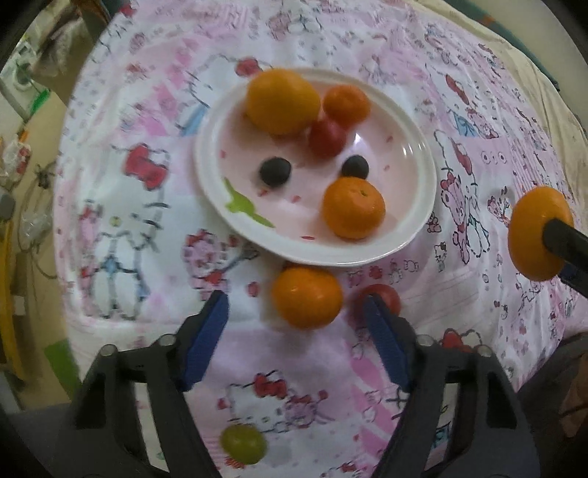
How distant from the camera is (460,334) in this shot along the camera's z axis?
5.75 inches

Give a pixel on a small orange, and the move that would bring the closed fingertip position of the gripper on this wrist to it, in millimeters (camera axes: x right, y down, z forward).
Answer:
(307, 296), offset (7, -1, -9)

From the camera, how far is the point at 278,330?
13.9 cm

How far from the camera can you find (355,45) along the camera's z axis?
0.781 ft

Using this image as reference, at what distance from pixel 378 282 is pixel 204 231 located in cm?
13.1

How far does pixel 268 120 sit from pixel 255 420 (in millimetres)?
219

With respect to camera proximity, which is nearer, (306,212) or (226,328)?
(226,328)

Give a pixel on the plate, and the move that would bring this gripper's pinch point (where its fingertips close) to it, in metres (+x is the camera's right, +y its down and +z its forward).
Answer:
(423, 177), offset (0.111, -0.086, 0.039)

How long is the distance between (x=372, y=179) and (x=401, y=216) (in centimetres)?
4.3

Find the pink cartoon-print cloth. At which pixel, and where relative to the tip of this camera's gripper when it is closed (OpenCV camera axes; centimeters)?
(121, 177), offset (-13.1, -7.9, -0.1)

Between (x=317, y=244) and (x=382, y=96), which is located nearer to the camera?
(x=317, y=244)

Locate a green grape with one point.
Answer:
[243, 443]

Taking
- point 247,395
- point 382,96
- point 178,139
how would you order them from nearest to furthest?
1. point 247,395
2. point 178,139
3. point 382,96

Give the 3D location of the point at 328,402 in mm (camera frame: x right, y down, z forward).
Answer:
(24, 118, 127)

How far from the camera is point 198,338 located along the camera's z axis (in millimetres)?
72

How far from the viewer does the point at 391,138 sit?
0.192 metres

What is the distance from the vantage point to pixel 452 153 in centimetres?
18.9

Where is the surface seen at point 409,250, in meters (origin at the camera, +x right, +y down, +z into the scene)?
(0.094, 0.012, 0.170)

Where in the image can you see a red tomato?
(386, 296)

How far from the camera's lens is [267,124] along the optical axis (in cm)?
15.8

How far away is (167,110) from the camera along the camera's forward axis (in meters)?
0.157
